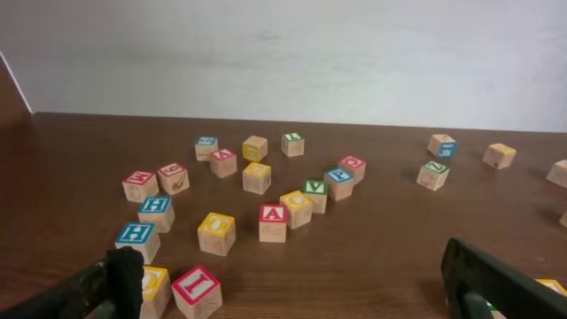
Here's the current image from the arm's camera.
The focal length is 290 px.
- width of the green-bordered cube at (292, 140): 3.8 centimetres.
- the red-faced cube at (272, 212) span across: 3.0 centimetres.
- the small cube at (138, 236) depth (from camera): 28.4 centimetres.
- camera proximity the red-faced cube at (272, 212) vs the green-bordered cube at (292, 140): The red-faced cube.
